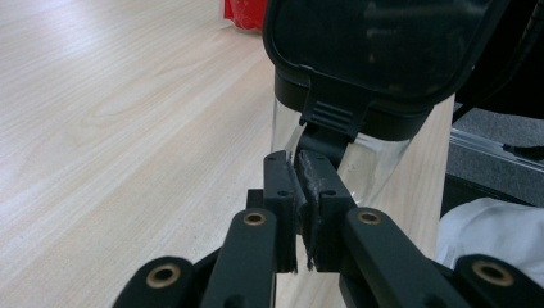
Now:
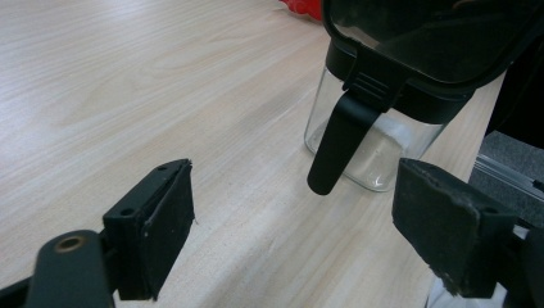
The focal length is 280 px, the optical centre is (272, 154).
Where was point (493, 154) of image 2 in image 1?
[462, 126]
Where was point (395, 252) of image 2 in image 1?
hidden
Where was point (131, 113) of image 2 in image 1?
[75, 175]
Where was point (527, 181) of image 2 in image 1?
[497, 146]
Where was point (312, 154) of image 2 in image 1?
hidden
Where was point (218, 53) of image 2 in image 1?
[167, 86]
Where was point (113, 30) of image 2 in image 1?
[46, 79]
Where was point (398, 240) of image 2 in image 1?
hidden
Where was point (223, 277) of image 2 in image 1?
out of view
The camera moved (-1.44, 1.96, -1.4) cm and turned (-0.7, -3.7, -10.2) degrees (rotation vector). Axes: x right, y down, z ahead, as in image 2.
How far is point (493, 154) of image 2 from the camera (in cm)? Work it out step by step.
Match in image 1: (462, 126)
Lens distortion: small
Corrected for the turn = (462, 126) rotated by (0.7, 3.7, 10.2) degrees = (492, 159)
Parallax in y = 159 - 154 = 5 px, too small to triangulate
Depth by eye ~ 120.4 cm
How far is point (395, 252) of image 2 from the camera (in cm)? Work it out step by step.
Match in image 1: hidden, so can't triangulate
Depth by eye ~ 16.3 cm
